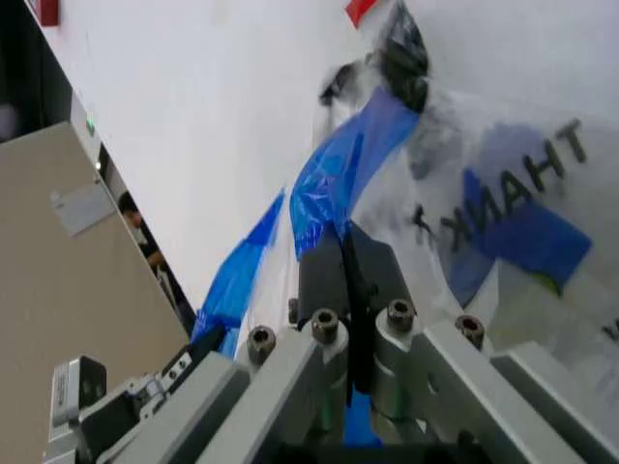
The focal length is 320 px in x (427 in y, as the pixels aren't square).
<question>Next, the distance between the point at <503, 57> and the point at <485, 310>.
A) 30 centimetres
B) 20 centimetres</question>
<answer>B</answer>
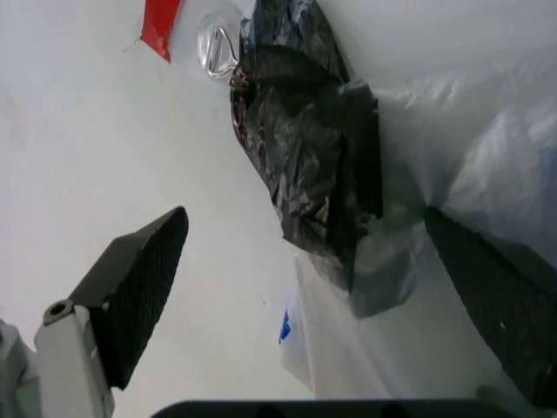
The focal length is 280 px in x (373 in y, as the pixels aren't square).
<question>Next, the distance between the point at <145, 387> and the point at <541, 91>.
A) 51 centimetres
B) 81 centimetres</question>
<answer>A</answer>
